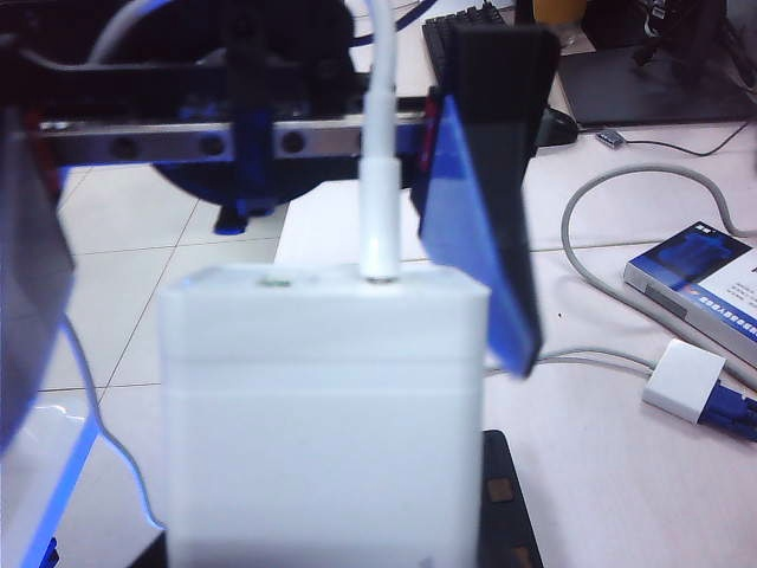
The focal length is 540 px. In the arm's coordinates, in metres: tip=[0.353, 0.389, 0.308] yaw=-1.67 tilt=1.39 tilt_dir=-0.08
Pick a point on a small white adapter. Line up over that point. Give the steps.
Small white adapter: pixel (684, 379)
Going straight down, the gripper lands at: (335, 491)
Offset right in the picture ≈ 0.206 m
Offset up in the picture ≈ 0.208 m
Picture right, in the arm's axes = (cos(yaw), sin(yaw)) = (cos(-1.67), sin(-1.67)) = (-0.099, -0.995)
Picture up, in the arm's axes = (-sin(yaw), cos(yaw)) = (0.995, -0.099)
Move = offset right × picture right + offset up × picture up = 0.206 × (-0.099, -0.995) + 0.208 × (0.995, -0.099) = (0.187, -0.226) m
New position = tip + move = (0.353, 0.389) + (0.187, -0.226) = (0.540, 0.163) m
Length of the move = √(0.187² + (-0.226)²) = 0.293 m
Lined up before moving (within 0.02 m)? 0.293 ≥ 0.02, so no
